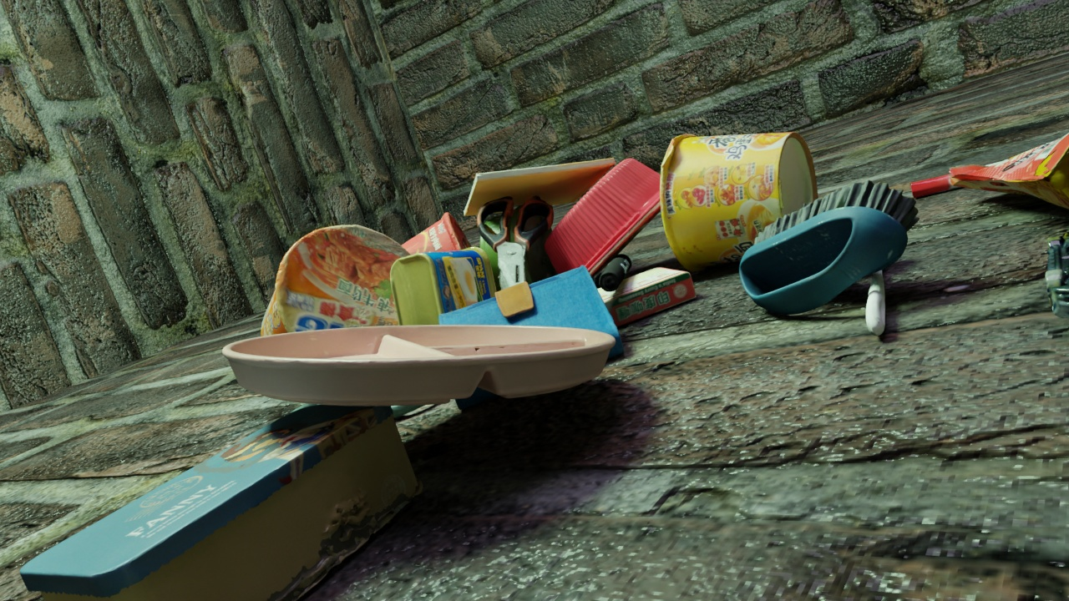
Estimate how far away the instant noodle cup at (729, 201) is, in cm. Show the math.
Edges: (659, 195), (818, 195)
Real span across the view ≈ 15.1 cm
Span in the image = 818 - 659 = 159 px
Focal length ≈ 770 px
Distance = focal length * real span / span in the image = 770 * 15.1 / 159 = 73.1 cm
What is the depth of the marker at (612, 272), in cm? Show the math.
Edges: (628, 256), (598, 287)
Real span across the view ≈ 3.9 cm
Span in the image = sqrt((628 - 598)^2 + (287 - 256)^2) = 43 px
Distance = focal length * real span / span in the image = 770 * 3.9 / 43 = 69.8 cm
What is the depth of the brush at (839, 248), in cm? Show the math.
Edges: (746, 293), (911, 197)
Real span across the view ≈ 12.8 cm
Span in the image = sqrt((911 - 746)^2 + (293 - 197)^2) = 191 px
Distance = focal length * real span / span in the image = 770 * 12.8 / 191 = 51.6 cm
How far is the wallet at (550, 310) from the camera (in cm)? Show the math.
Edges: (456, 403), (623, 346)
Real span across the view ≈ 13.7 cm
Span in the image = sqrt((623 - 456)^2 + (403 - 346)^2) = 176 px
Distance = focal length * real span / span in the image = 770 * 13.7 / 176 = 59.9 cm
